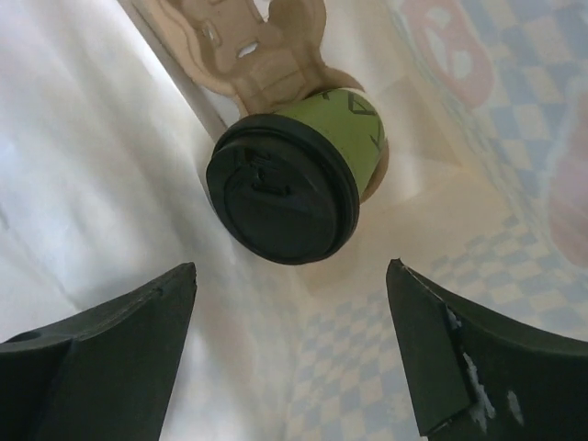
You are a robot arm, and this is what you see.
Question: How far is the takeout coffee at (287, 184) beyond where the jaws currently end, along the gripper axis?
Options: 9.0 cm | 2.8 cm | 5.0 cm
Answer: 5.0 cm

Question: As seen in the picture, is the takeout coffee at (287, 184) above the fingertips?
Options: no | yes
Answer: yes

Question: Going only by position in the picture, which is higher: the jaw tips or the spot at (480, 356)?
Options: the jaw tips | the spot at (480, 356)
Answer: the jaw tips

